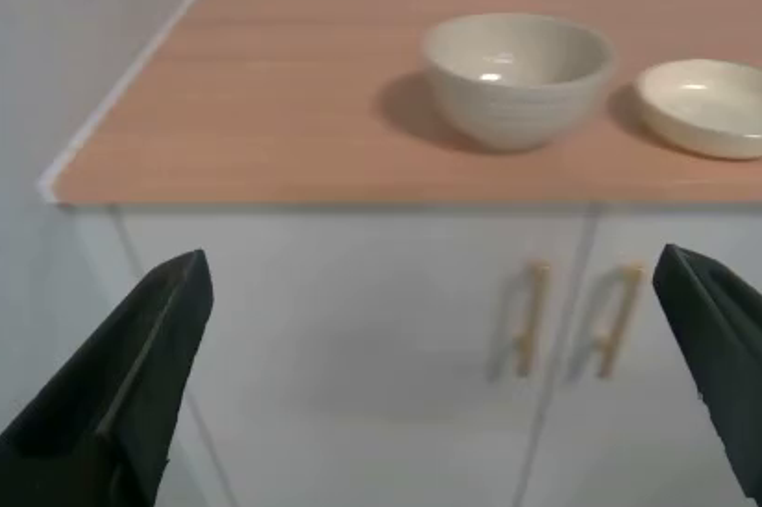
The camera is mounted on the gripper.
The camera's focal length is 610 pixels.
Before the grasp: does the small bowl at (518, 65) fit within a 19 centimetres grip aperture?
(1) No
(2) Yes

2

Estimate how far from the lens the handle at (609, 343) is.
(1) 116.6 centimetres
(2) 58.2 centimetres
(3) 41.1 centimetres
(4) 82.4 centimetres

2

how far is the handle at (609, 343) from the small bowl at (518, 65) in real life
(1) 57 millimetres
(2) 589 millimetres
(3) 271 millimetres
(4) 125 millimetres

3

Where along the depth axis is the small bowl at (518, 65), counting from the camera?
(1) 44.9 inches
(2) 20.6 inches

2

